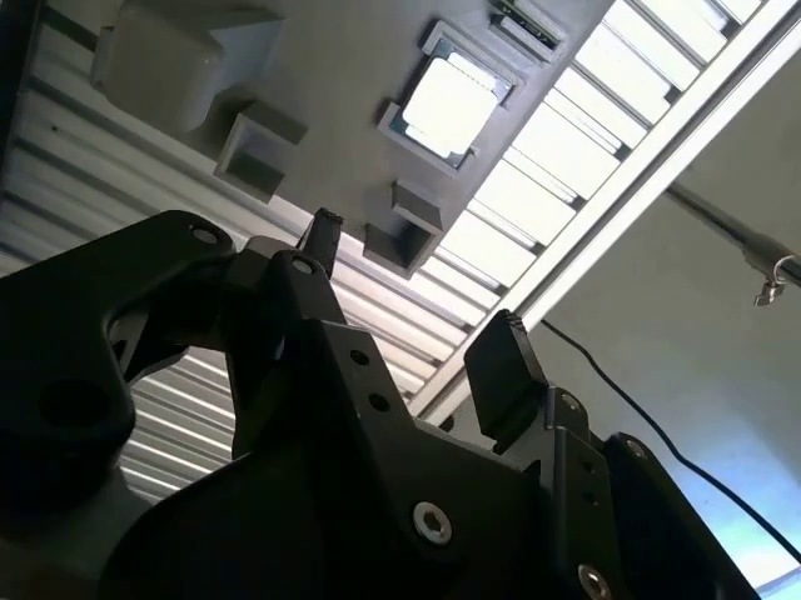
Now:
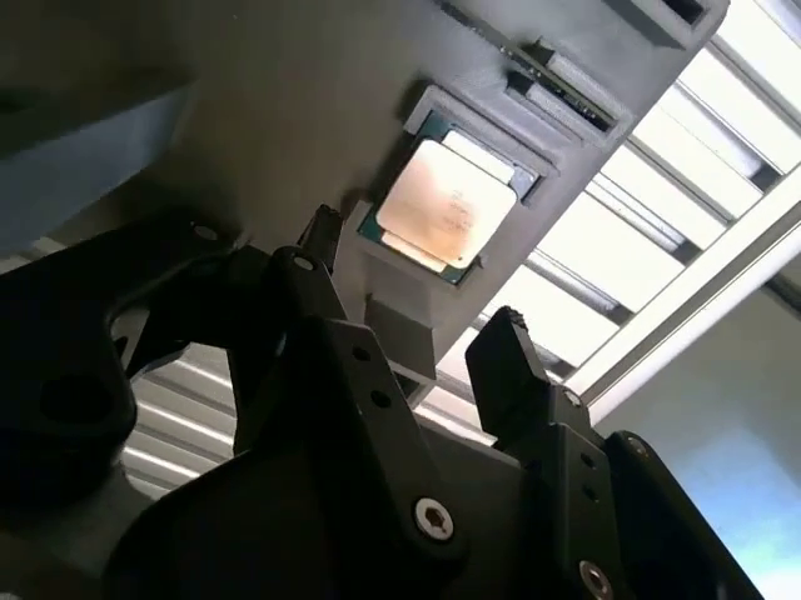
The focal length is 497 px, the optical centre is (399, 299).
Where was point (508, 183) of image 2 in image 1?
[492, 90]
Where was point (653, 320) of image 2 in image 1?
[601, 207]
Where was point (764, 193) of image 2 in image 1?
[671, 104]
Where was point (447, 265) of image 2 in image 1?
[450, 152]
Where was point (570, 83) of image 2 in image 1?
[528, 15]
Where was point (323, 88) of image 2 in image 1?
[368, 25]
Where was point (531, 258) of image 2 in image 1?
[509, 152]
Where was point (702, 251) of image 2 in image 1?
[632, 150]
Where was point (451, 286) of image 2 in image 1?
[453, 170]
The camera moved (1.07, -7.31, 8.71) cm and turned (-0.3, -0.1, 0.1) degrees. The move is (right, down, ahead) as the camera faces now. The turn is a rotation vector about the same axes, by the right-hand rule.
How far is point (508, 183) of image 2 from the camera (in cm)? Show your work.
Match in image 1: (492, 90)
Lens distortion: small
With the camera's turn undone = (492, 90) rotated by (0.3, 0.1, -0.1) degrees = (493, 87)
Disparity in y = 87 − 183 = -96 px
Pixels from centre = 87 − 299 = -212 px
Depth = (focal length × move down − pixels from centre × move ahead) / disparity = (497 × (-7.31) − (-212) × 8.71) / (-96) = (-3633.07 − (-1846.52)) / (-96) = -1786.55 / (-96) = 18.6 cm
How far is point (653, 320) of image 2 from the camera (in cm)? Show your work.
Match in image 1: (601, 207)
Lens distortion: small
With the camera's turn undone = (601, 207) rotated by (0.3, 0.1, -0.1) degrees = (602, 204)
Disparity in y = 204 − 320 = -116 px
Pixels from centre = 204 − 299 = -95 px
Depth = (focal length × move down − pixels from centre × move ahead) / disparity = (497 × (-7.31) − (-95) × 8.71) / (-116) = (-3633.07 − (-827.45)) / (-116) = -2805.62 / (-116) = 24.2 cm
